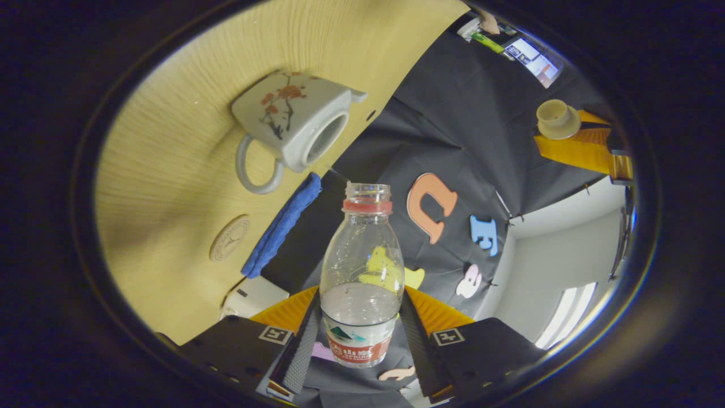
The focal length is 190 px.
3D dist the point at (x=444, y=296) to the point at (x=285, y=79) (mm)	1102
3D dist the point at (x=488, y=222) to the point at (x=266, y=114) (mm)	1407
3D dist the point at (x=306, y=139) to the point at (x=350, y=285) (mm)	106
